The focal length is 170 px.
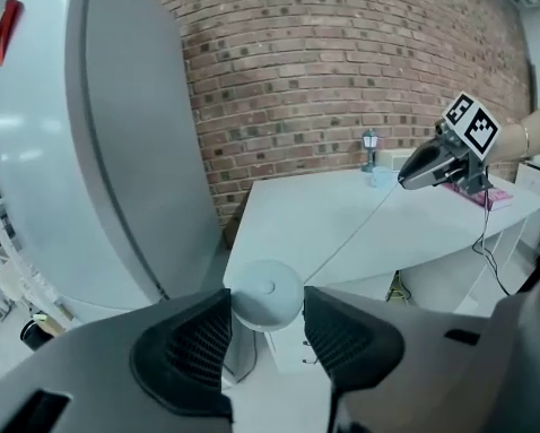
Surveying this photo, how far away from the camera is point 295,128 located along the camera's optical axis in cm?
68.8

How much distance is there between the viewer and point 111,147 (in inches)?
8.58

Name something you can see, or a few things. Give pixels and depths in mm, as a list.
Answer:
- round white tape measure (266, 295): 104 mm

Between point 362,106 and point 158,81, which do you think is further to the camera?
point 362,106

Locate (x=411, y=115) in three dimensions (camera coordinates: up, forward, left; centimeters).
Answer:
(50.4, 64.5, -73.2)

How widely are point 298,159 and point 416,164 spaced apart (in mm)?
537

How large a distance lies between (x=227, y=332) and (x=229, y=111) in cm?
77.5

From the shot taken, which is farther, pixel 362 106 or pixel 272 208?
pixel 362 106

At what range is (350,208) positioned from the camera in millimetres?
433

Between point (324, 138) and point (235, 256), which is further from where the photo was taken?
point (324, 138)

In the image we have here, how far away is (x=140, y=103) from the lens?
0.28 metres

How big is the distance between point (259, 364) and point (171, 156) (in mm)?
971

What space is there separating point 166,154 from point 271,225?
0.35 metres

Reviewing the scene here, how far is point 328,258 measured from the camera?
0.956 ft

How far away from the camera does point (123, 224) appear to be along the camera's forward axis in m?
0.25

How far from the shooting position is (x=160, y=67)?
13.48 inches

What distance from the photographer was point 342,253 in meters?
0.29

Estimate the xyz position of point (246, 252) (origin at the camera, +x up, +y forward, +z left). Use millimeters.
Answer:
(-73, 337, 46)
